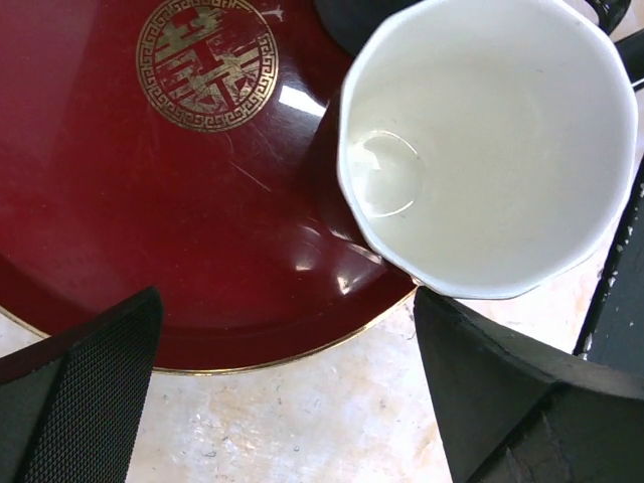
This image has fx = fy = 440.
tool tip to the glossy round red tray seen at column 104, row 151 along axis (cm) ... 9
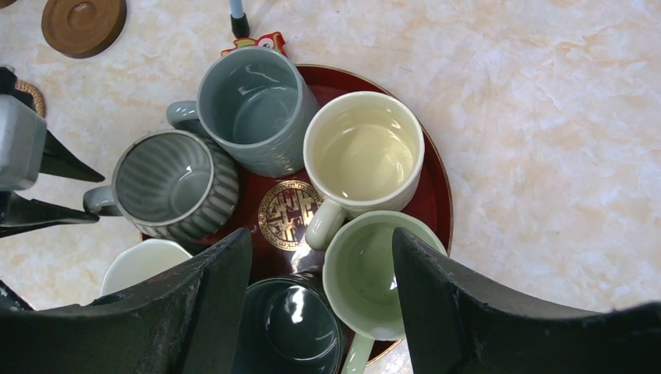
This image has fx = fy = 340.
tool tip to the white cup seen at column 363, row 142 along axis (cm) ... 17
